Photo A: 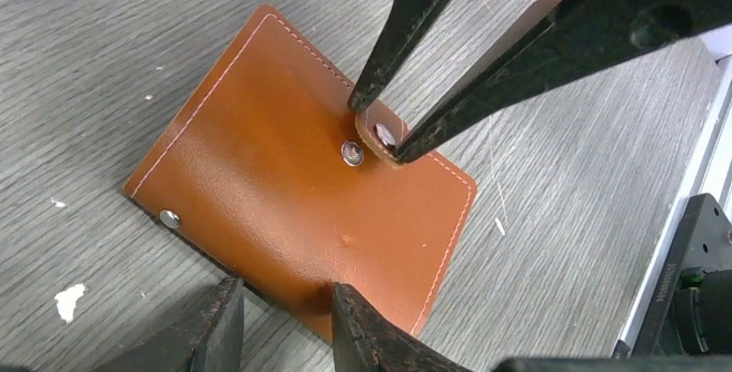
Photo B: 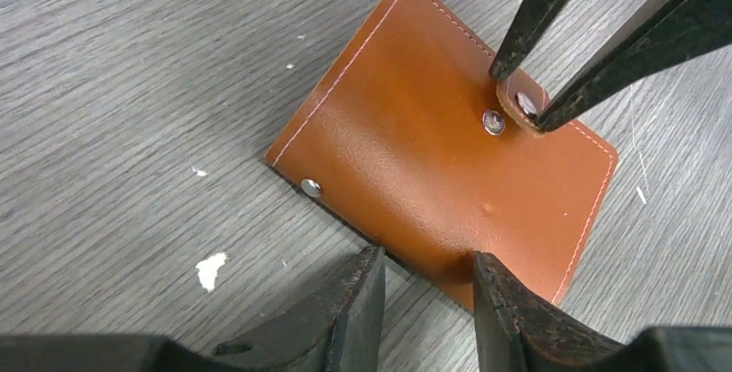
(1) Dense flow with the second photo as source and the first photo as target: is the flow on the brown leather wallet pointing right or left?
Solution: left
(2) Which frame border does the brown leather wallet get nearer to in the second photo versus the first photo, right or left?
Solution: right
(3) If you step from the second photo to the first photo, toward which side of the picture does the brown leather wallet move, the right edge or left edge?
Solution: left edge
